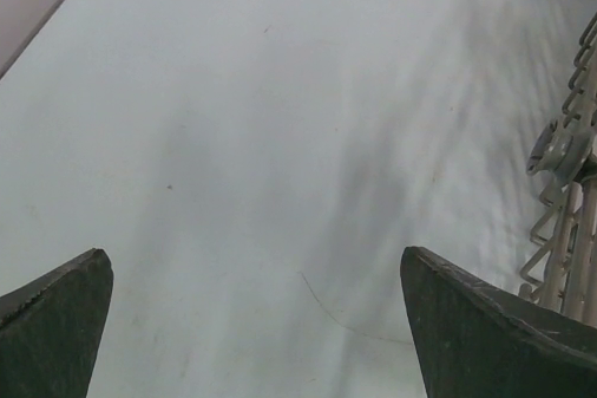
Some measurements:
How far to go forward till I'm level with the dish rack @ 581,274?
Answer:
19 mm
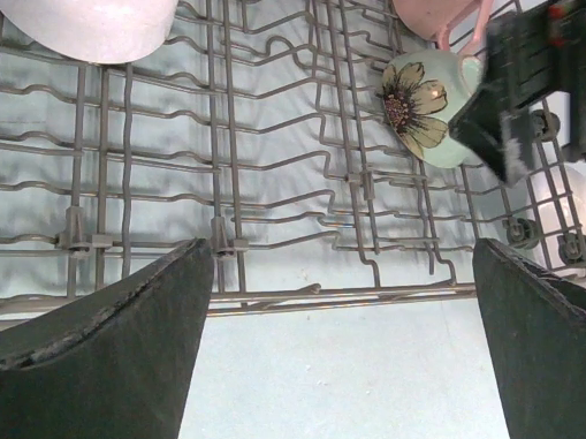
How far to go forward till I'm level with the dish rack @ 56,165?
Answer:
108 mm
